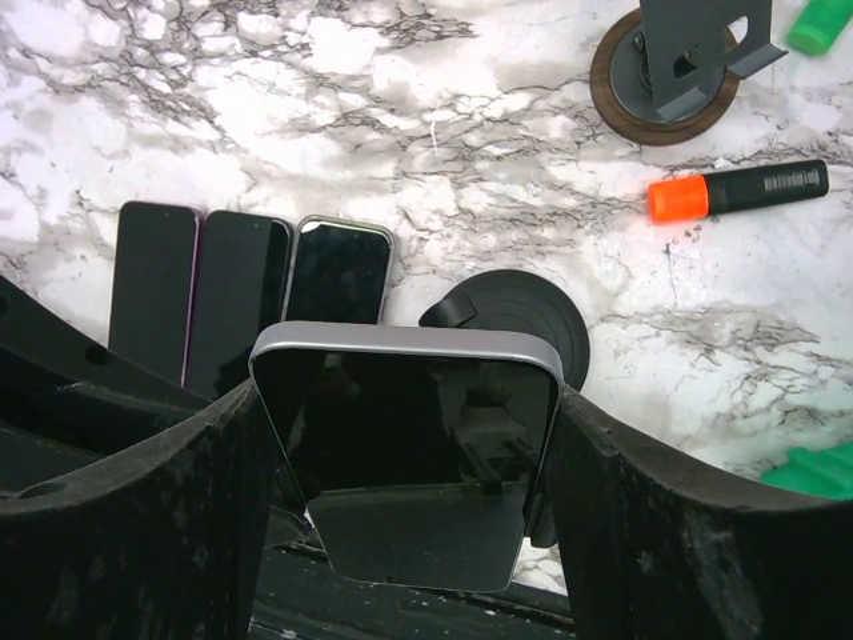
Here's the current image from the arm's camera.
- Which side of the green marker at (x=821, y=26) do I nudge, left or right, so it ends up farther from the middle of the image? Format: JSON
- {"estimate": "left"}
- Would denying that the orange-capped marker at (x=685, y=199) is to the right of the phone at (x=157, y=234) be a mistake? Format: JSON
- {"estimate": "yes"}
- If this image had been mistakenly mirrored left-to-right, on which side of the phone would the orange-capped marker at (x=685, y=199) appear, right or left? Format: JSON
- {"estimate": "left"}
- If a cursor that belongs on the green marker at (x=821, y=26) sat on the brown disc instead, which way would it be off, right or left? Format: JSON
- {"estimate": "left"}
